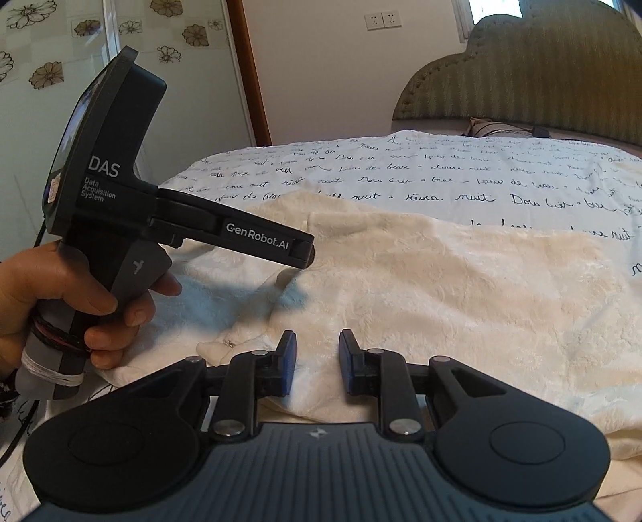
Depth to point 364,147, please. Report lengths in inches.
22.2in.
Is point 168,211 at a shallower depth than point 368,218? Return a boolean.
True
Checking: how far is point 506,93 from my camera right now in inches?
39.8in.
What distance separates point 364,147 from point 368,218 in inches?
16.1in.
Point 506,76 vs point 529,376: is the first one farther from the camera? Return a boolean.
True
Along the viewing direction, how far away is point 200,251 in inches?
10.9in.
I want to know how far point 506,76 is from point 506,93. Report lengths in inches.
3.5in.
